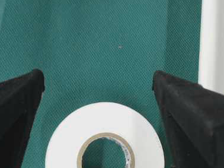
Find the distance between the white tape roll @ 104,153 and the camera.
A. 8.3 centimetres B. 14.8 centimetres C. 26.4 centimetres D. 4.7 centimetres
C.

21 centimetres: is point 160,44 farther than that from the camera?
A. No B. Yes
B.

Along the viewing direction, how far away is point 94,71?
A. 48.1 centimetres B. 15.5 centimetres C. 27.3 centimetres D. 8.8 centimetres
C.

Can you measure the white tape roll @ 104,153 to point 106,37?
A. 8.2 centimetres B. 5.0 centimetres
A.

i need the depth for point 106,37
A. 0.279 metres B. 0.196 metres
A.

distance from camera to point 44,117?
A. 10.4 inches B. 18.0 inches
A.

